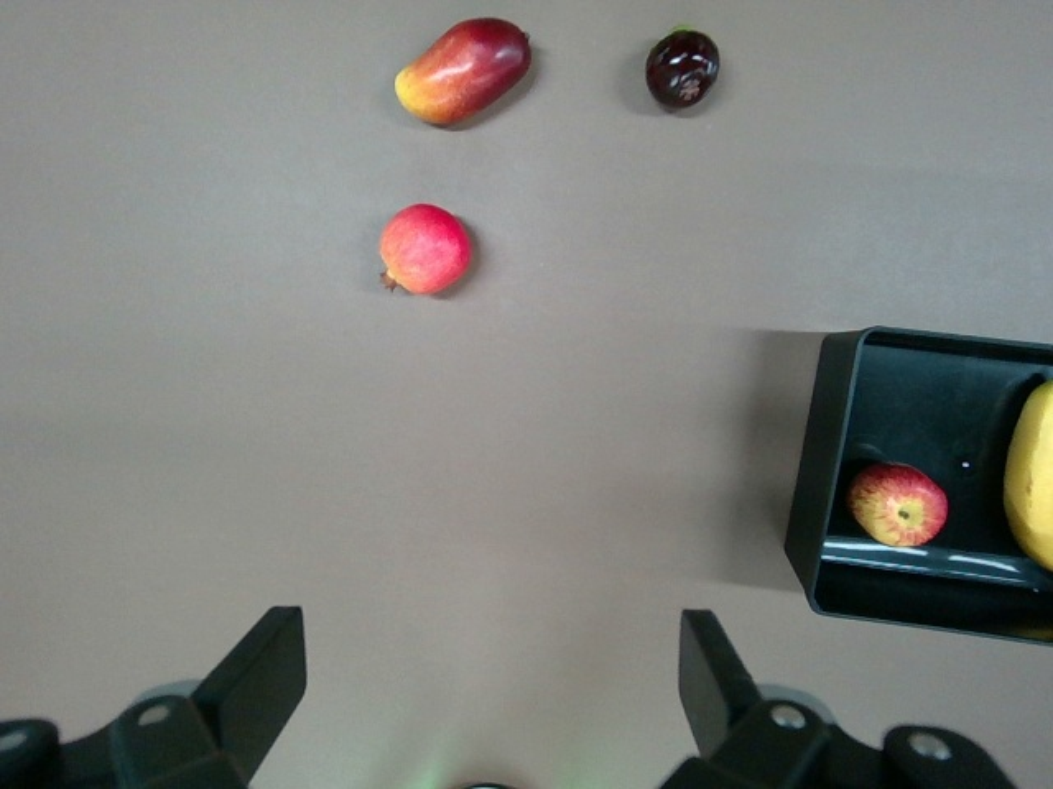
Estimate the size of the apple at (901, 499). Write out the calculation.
Real size ~ 6.9 cm
Opposite edges: (870, 536), (923, 475)
Apparent size = sqrt((923 - 870)**2 + (536 - 475)**2) = 81 px
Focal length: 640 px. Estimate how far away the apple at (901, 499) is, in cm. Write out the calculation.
Distance = focal length * real size / apparent size = 640 * 6.9 / 81 = 54.5 cm
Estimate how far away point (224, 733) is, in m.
0.11
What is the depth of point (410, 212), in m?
0.55
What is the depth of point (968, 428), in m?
0.59
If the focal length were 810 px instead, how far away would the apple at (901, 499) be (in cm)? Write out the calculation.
Distance = focal length * real size / apparent size = 810 * 6.9 / 81 = 69.0 cm
